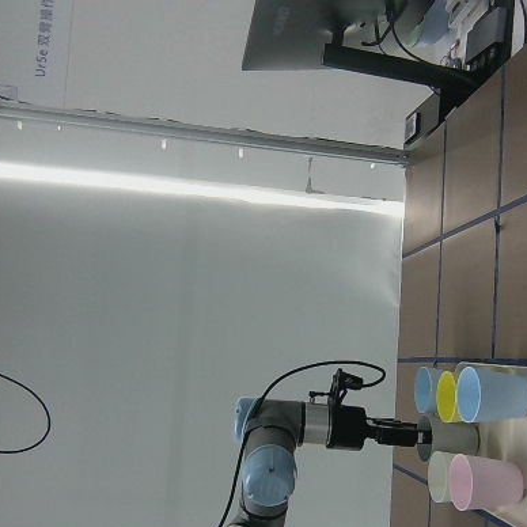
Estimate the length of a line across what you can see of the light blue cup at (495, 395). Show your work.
True size ≈ 6.6 cm
Edge pixels: (495, 371), (495, 420)
Apparent size = 420 − 371 = 49 px
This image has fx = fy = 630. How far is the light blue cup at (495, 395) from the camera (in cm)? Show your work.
Distance from the camera = focal length × true size ÷ apparent size = 630 × 6.6 ÷ 49 = 84.9 cm
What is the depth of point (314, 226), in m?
2.64
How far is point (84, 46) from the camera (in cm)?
258.6
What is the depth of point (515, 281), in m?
0.93
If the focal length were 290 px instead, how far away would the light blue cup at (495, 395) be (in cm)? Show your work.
Distance from the camera = focal length × true size ÷ apparent size = 290 × 6.6 ÷ 49 = 39.1 cm
